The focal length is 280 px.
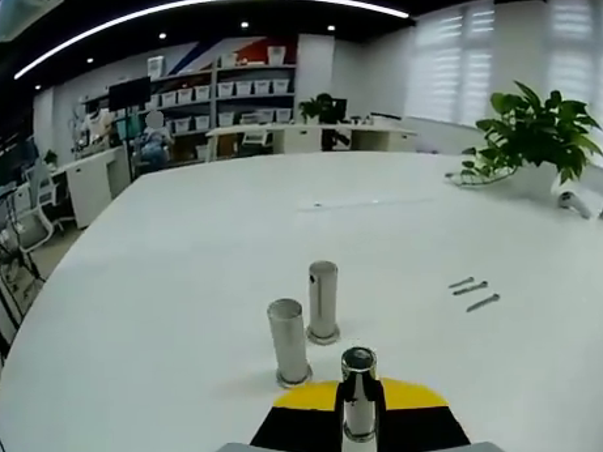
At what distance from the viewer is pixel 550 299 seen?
0.217 m

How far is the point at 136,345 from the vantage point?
0.201 m

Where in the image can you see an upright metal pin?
[359,370]

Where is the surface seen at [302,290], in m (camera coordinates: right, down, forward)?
(0.001, 0.064, 0.270)

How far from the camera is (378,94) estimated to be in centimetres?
457.0

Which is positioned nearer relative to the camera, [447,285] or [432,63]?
[447,285]

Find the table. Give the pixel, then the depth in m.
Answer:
(181, 256), 0.343 m

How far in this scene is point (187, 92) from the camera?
4.443 metres

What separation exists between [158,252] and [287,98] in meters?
5.195

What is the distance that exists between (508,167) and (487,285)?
0.565 metres

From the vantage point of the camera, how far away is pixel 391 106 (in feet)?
13.790

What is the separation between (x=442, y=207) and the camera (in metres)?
0.497

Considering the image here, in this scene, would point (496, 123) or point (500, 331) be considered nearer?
point (500, 331)

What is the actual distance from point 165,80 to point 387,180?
5343 mm

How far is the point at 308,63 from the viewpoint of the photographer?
4795mm

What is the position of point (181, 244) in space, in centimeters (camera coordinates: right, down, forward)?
(-17.5, 2.2, 37.3)

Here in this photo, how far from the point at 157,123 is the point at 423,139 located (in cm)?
431.9

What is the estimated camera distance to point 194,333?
0.713 ft

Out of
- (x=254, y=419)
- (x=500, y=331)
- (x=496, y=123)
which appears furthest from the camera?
(x=496, y=123)
